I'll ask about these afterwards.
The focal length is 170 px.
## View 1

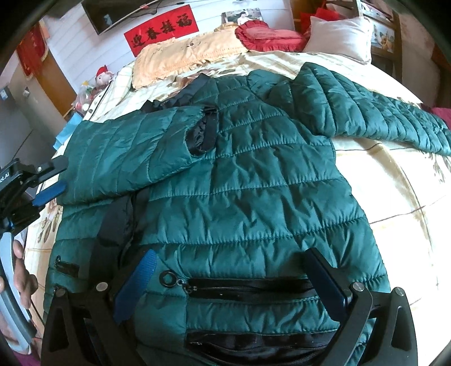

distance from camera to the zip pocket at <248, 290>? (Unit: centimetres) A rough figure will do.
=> Around 10cm
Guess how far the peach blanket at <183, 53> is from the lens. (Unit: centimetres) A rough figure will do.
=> Around 65cm
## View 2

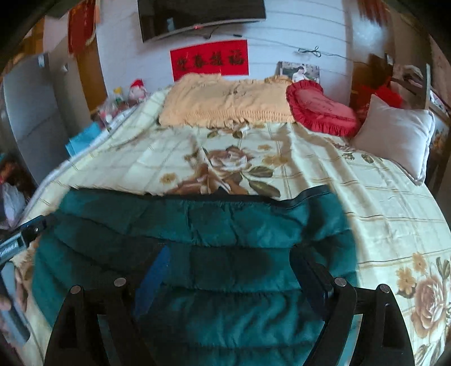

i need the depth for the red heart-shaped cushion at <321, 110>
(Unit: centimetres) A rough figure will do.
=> Around 60cm
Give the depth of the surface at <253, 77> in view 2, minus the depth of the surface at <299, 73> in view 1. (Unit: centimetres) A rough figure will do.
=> 66cm
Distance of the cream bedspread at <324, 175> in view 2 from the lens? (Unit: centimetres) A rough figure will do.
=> Around 34cm
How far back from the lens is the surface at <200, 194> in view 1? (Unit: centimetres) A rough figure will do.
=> Around 16cm
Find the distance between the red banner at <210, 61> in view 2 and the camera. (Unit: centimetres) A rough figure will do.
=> Around 80cm
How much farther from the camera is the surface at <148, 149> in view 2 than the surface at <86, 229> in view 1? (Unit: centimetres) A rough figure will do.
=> 32cm
